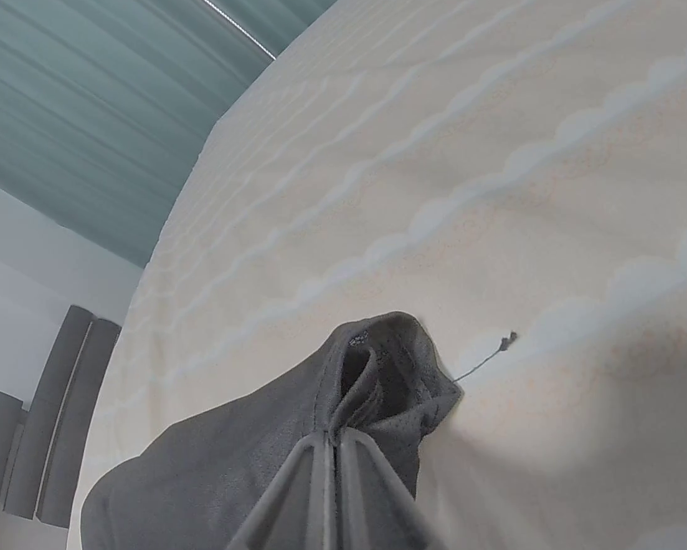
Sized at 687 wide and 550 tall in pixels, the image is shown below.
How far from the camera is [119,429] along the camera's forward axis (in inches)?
12.83

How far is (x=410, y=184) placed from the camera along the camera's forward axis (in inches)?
7.07

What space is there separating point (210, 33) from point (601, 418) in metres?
1.63

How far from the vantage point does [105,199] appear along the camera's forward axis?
1627 mm

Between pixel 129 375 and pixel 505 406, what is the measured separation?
0.47 metres

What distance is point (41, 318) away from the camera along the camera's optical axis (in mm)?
1427

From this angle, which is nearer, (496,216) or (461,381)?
(461,381)

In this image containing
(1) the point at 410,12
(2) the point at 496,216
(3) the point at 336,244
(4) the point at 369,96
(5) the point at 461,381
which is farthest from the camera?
(1) the point at 410,12

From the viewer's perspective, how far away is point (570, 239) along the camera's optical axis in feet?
0.34

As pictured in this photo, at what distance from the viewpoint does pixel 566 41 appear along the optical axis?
0.14 metres

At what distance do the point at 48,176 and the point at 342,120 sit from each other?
209.8 cm

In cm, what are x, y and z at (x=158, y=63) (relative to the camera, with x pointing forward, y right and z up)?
(116.7, -83.1, 96.3)

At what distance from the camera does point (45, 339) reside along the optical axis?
140.5cm

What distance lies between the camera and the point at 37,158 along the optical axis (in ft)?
4.31

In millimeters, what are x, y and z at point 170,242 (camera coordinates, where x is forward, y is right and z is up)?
(579, -336, 63)

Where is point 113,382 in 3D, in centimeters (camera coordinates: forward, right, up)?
(44.2, -37.6, -17.8)

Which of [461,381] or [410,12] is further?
[410,12]

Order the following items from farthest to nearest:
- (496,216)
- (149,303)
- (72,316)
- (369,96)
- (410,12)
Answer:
1. (72,316)
2. (149,303)
3. (410,12)
4. (369,96)
5. (496,216)

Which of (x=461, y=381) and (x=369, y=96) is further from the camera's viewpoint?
(x=369, y=96)

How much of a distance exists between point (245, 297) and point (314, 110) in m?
0.24

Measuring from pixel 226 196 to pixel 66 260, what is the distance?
194.9 centimetres

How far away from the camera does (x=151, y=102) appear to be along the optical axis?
129.9 cm

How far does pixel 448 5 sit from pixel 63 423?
6.850ft
